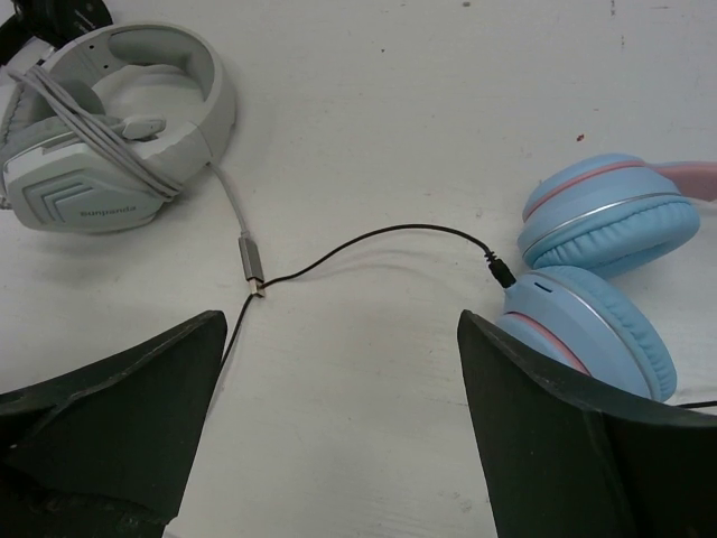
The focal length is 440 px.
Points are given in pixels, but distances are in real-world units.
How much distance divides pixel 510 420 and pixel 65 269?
412 millimetres

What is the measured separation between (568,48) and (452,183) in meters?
0.140

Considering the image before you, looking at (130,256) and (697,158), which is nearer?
(697,158)

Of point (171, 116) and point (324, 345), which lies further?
point (171, 116)

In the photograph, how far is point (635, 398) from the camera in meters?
0.082

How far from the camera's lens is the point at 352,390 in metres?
0.290

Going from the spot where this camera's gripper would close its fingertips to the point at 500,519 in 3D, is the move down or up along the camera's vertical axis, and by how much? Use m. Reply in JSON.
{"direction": "down", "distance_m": 0.045}

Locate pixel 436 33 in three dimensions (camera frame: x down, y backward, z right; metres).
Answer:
(-0.204, -0.366, 0.065)

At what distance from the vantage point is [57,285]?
0.383m

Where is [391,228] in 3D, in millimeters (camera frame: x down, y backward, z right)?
(-35, -319, 24)

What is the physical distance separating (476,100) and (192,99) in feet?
0.858

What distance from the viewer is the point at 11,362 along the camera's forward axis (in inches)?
14.54

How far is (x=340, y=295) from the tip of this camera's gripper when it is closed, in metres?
0.164

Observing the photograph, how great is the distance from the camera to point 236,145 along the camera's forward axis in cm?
38.2

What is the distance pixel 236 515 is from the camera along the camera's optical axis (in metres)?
0.283

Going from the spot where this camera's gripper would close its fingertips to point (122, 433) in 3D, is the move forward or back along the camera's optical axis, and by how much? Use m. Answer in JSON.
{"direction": "back", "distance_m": 0.063}

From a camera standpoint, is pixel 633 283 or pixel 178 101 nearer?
pixel 633 283

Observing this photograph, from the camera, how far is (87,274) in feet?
1.243

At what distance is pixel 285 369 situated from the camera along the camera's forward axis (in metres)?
0.306

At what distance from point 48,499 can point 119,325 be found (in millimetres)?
322

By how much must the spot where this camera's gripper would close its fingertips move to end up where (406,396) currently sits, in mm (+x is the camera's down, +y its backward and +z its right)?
(60, -131, 37)

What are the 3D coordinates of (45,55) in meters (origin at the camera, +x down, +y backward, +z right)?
(-0.250, -0.493, -0.356)

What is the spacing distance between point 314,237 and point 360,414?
0.438 ft

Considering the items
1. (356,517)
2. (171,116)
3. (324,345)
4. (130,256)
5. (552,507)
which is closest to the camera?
(552,507)

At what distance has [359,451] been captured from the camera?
10.90 inches

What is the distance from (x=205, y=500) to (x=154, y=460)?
22.6cm

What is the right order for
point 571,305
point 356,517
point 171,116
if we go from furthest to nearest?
point 171,116
point 356,517
point 571,305
